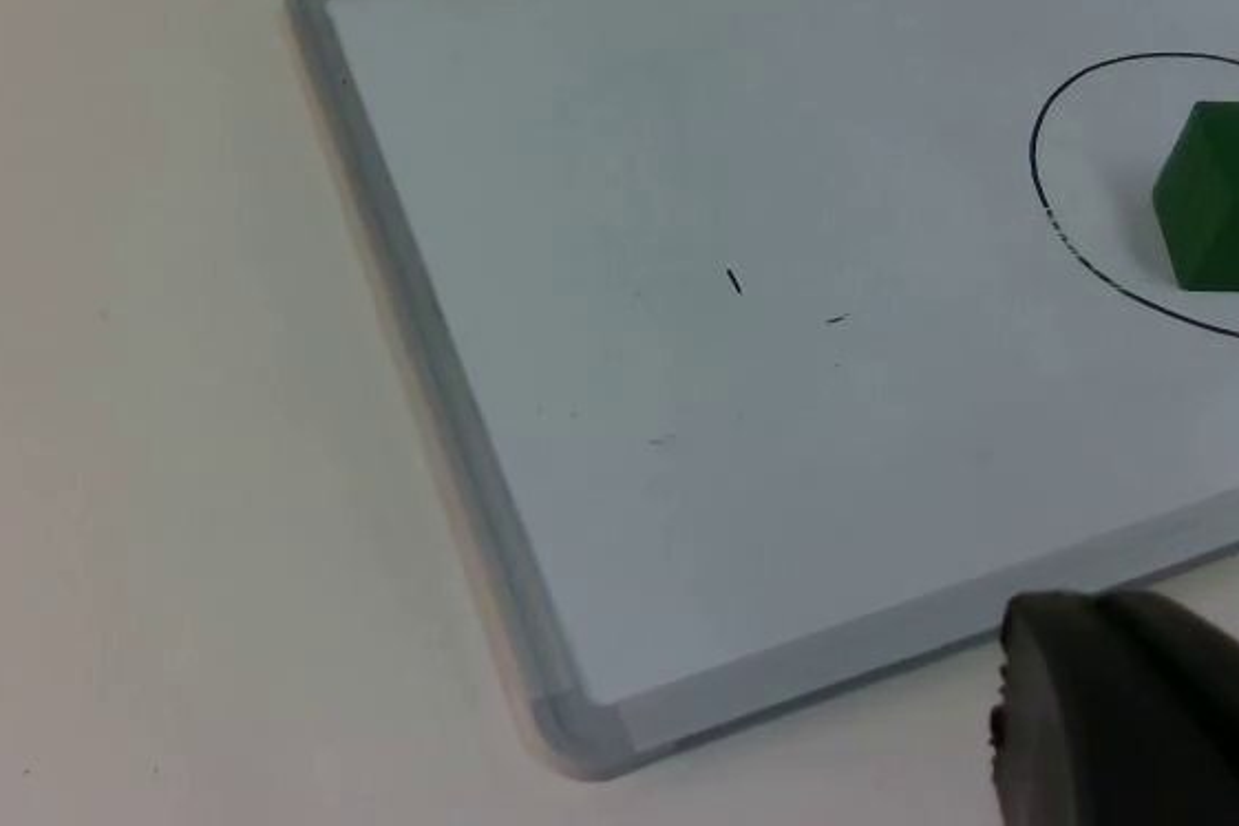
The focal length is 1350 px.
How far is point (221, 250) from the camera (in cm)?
51.5
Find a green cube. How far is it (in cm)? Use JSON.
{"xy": [1206, 186], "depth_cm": 46.8}
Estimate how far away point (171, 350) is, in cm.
48.4
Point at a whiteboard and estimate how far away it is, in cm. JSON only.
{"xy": [813, 352], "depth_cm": 47.6}
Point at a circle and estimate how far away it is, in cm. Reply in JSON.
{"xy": [1094, 184], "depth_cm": 52.8}
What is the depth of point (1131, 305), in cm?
48.8
